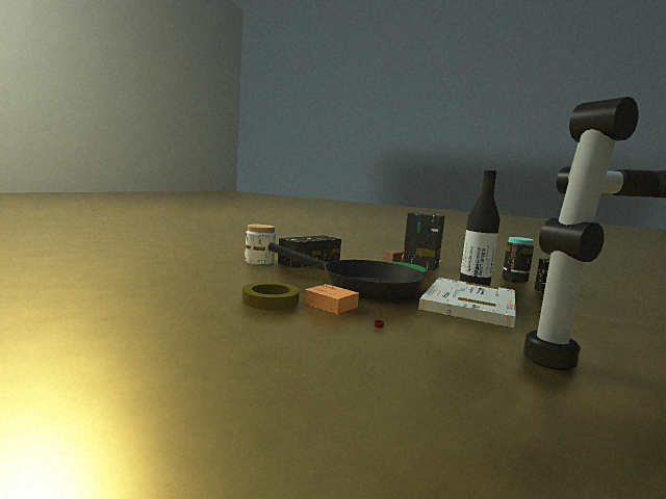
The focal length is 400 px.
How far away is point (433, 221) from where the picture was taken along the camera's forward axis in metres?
1.20

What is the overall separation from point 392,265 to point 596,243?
21.00 inches

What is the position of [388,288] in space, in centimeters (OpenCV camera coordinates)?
(11.8, 8.2, 84.0)

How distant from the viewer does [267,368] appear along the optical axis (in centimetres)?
51.2

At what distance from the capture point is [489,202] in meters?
0.97

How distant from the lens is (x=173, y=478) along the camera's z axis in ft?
1.04

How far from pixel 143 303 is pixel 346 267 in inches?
19.38

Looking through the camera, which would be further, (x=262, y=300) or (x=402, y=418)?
(x=262, y=300)

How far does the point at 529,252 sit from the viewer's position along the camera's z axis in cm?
112.0

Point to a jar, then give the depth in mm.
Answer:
[517,260], 1126 mm

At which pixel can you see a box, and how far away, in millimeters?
[331,298], 747 millimeters

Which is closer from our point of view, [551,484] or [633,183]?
[551,484]

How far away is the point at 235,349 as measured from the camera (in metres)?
0.56

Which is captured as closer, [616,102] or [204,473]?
[204,473]

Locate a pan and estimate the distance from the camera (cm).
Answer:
(364, 273), 104.7 cm

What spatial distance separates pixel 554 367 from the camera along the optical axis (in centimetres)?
57.5

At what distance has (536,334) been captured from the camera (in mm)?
618

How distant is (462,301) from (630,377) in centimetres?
29.9

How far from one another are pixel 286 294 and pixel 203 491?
465mm

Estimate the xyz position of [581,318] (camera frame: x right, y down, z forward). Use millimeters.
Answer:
(525, 146, 841)
